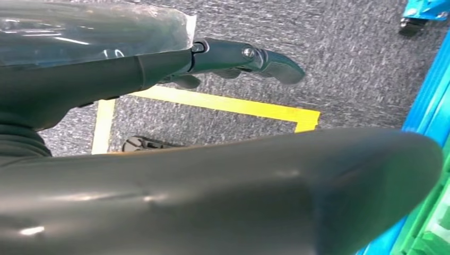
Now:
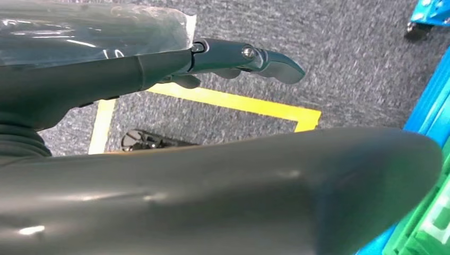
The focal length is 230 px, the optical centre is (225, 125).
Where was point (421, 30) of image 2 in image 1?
[415, 25]
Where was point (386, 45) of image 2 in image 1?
[381, 43]
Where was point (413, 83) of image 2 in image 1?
[411, 79]
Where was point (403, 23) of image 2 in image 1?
[396, 19]
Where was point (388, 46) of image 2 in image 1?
[383, 43]
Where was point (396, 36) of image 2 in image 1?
[390, 33]
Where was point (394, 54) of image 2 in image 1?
[389, 51]
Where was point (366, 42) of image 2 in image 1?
[360, 40]
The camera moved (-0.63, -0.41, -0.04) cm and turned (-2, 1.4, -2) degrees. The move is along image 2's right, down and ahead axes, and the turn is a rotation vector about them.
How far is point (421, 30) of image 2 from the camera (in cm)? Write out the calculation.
Match in image 1: (415, 25)
Lens distortion: small
With the camera's turn undone = (415, 25) rotated by (2, -1.4, 2) degrees = (412, 24)
Disparity in x = 412 - 421 = -9 px, too small to triangulate
Depth ≈ 16.9 cm
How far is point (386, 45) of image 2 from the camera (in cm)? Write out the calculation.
Match in image 1: (381, 43)
Lens distortion: small
With the camera's turn undone = (381, 43) rotated by (2, -1.4, 2) degrees = (378, 41)
Disparity in x = 378 - 386 = -8 px, too small to triangulate
Depth ≈ 17.6 cm
